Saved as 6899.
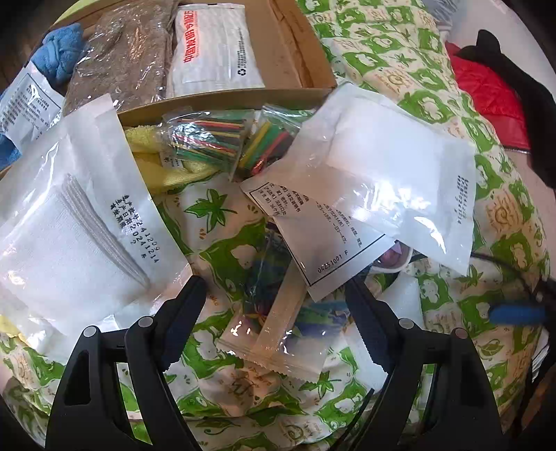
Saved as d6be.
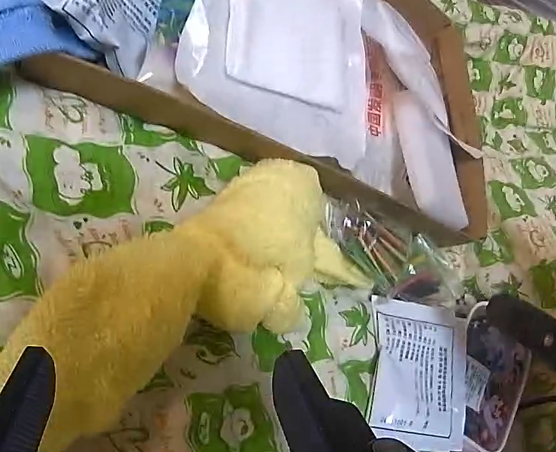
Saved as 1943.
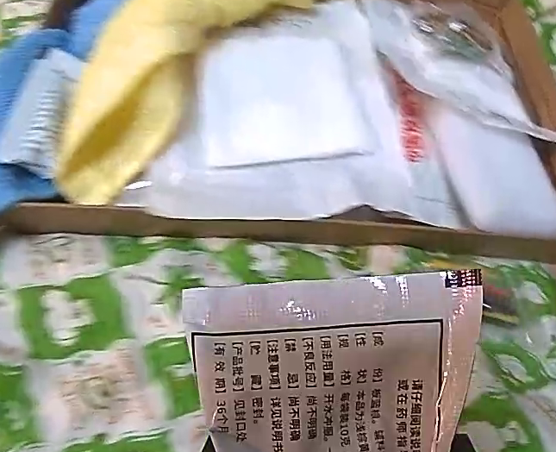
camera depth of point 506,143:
0.26 meters.
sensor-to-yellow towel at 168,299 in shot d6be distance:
0.15 meters.
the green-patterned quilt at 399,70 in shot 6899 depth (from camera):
0.14 meters.
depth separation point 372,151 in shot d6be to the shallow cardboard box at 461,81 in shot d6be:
0.08 meters.
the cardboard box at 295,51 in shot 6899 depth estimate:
0.15 meters.
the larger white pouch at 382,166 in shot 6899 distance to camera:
0.11 meters.
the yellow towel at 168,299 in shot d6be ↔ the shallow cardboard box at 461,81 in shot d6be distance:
0.31 meters.
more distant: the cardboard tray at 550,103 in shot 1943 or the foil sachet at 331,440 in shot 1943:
The cardboard tray.
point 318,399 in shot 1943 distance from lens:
0.10 meters.
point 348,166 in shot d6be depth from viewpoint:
0.25 meters.
